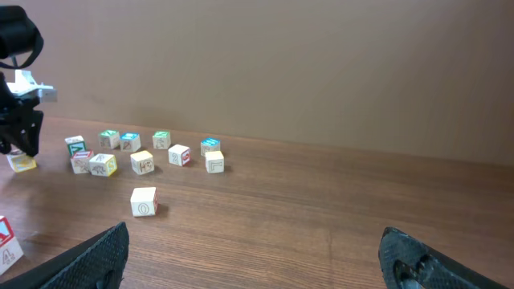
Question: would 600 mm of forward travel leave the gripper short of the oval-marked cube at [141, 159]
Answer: no

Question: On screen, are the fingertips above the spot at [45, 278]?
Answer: yes

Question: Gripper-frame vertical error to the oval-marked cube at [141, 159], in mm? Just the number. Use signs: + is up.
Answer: -144

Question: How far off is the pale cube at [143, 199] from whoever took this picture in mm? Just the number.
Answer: 359

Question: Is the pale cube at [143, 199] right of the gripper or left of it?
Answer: left

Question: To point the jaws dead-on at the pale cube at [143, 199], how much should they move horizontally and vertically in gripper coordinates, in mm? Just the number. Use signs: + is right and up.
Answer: [-155, -148]

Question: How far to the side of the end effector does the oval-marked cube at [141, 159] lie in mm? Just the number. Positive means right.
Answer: -201

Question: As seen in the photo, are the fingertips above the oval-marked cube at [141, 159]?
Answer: no

